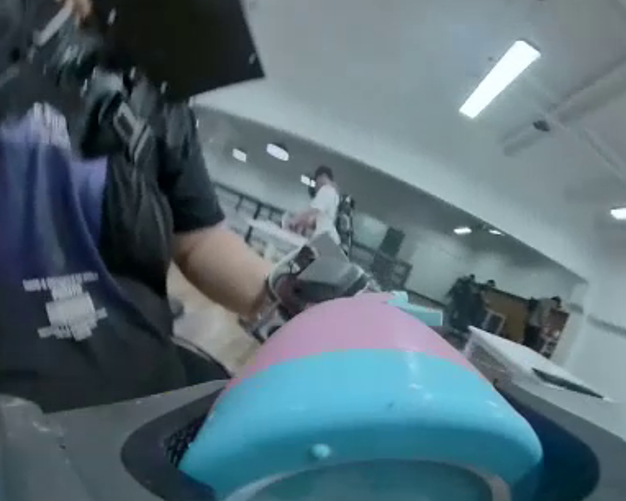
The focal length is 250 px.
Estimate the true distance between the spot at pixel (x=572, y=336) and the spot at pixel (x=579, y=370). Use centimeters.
About 82.0 cm

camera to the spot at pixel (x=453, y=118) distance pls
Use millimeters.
About 3665 mm

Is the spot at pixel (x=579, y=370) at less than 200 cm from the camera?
No

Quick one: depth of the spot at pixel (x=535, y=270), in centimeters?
About 457.6 cm

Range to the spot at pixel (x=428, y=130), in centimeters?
About 382.8 cm

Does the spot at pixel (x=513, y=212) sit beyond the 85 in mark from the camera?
Yes

